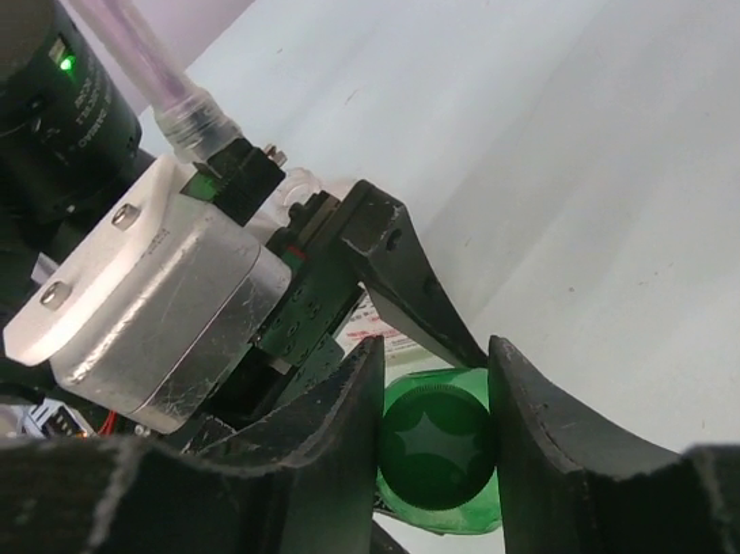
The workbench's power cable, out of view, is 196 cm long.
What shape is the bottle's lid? The lid is round.
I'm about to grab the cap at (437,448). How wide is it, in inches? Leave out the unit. 1.1
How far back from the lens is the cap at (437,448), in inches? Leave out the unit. 4.8
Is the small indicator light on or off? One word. On
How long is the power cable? 196 cm
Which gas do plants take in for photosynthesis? Carbon dioxide
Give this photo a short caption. Robot grippers at a green-capped bottle
